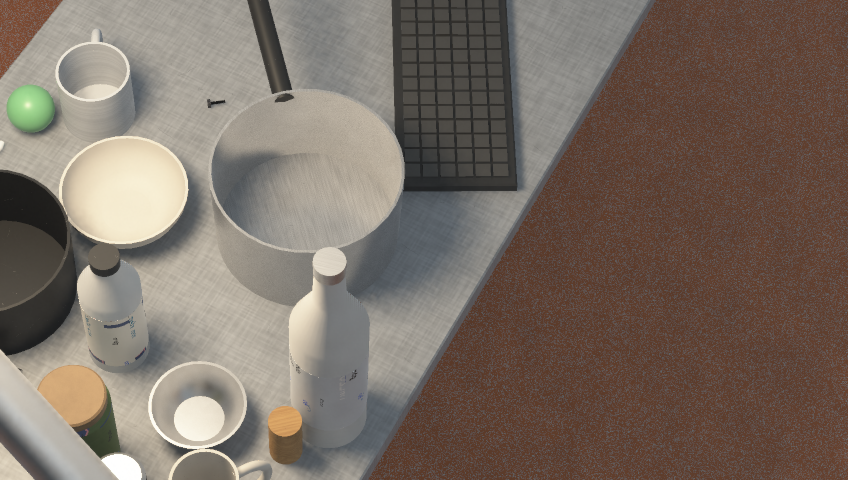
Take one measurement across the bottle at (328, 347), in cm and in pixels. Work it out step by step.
Actual size ≈ 7.4 cm
Opposite edges: (289, 347), (368, 347)
Apparent size = 368 - 289 = 79 px
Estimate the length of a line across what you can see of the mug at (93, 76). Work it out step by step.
Actual size ≈ 10.5 cm
Opposite edges: (87, 42), (104, 138)
Apparent size = √((104 - 87)² + (138 - 42)²) = 97 px
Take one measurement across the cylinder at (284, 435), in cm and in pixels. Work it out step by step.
Actual size ≈ 3.1 cm
Opposite edges: (269, 436), (301, 434)
Apparent size = √((301 - 269)² + (436 - 434)²) = 32 px
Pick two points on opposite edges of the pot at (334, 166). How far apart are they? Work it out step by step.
Actual size ≈ 19.8 cm
Opposite edges: (217, 138), (403, 183)
Apparent size = √((403 - 217)² + (183 - 138)²) = 191 px
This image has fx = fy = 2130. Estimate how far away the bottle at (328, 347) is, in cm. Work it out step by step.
Depth = focal length × actual size / apparent size = 2130 × 7.4 / 79 = 199.5 cm
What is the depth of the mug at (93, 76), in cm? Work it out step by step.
Depth = focal length × actual size / apparent size = 2130 × 10.5 / 97 = 230.6 cm
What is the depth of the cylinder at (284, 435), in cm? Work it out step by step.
Depth = focal length × actual size / apparent size = 2130 × 3.1 / 32 = 206.3 cm
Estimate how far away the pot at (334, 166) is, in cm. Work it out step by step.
Depth = focal length × actual size / apparent size = 2130 × 19.8 / 191 = 220.8 cm
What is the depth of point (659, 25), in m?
3.391
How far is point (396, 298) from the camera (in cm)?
222.9
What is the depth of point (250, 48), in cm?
239.0
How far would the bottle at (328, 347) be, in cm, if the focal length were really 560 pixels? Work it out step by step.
Depth = focal length × actual size / apparent size = 560 × 7.4 / 79 = 52.5 cm
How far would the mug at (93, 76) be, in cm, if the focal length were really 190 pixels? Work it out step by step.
Depth = focal length × actual size / apparent size = 190 × 10.5 / 97 = 20.6 cm
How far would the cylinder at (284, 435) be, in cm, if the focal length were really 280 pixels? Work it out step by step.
Depth = focal length × actual size / apparent size = 280 × 3.1 / 32 = 27.1 cm
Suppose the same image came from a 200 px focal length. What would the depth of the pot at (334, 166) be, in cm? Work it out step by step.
Depth = focal length × actual size / apparent size = 200 × 19.8 / 191 = 20.7 cm
